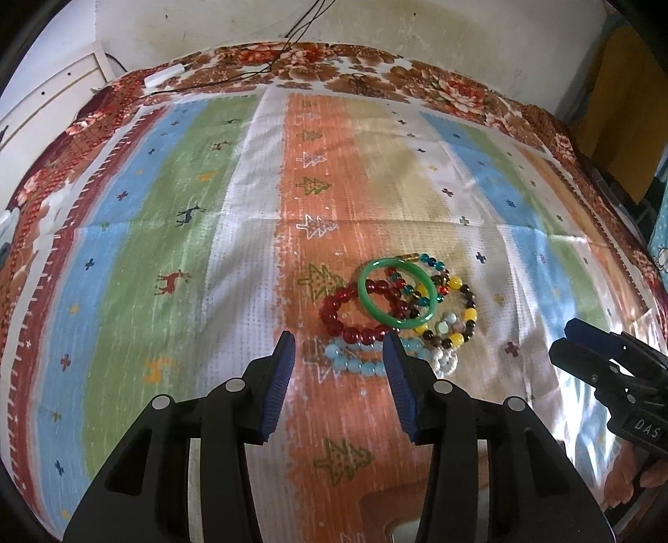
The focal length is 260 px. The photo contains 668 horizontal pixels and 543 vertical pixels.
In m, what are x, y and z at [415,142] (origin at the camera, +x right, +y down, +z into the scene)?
(0.141, -0.245, 0.411)

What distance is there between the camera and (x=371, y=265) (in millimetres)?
234

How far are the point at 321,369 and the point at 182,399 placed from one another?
0.112 meters

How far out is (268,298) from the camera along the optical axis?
21.0 centimetres

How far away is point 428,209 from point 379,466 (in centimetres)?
28.8

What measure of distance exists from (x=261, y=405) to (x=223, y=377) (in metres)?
0.121

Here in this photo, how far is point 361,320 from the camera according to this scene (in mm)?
216

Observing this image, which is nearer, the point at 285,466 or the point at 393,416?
the point at 285,466

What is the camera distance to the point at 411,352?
0.203m

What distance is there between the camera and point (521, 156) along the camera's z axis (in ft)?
1.766

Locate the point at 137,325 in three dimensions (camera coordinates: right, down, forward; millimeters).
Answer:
(-176, 44, 171)

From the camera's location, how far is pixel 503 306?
0.795 feet

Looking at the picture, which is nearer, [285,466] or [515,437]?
[515,437]

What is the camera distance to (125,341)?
0.161 metres

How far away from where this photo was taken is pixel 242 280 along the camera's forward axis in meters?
0.214

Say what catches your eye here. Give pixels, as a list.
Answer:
- red bead bracelet (355,318)
- white plug (165,75)
- white cabinet (50,96)
- green bangle (397,293)
- multicoloured strand (422,267)
- black cable (251,75)

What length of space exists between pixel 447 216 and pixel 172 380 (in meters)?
0.345
